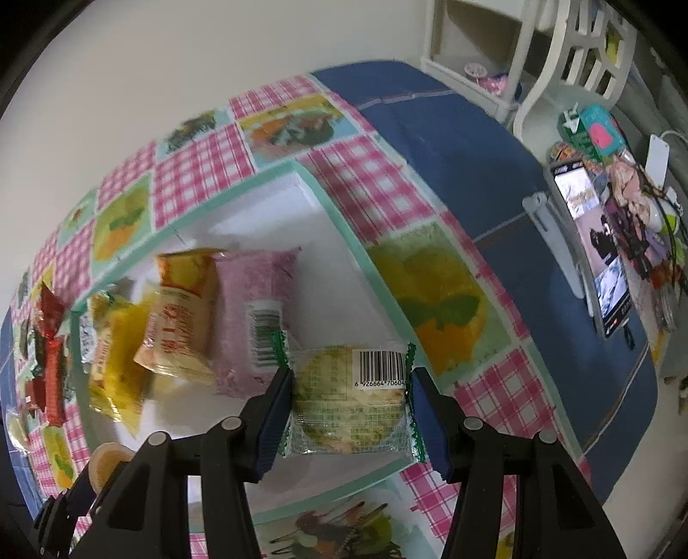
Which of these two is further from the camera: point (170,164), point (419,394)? Point (170,164)
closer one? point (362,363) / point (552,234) Point (362,363)
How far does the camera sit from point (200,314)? 160 mm
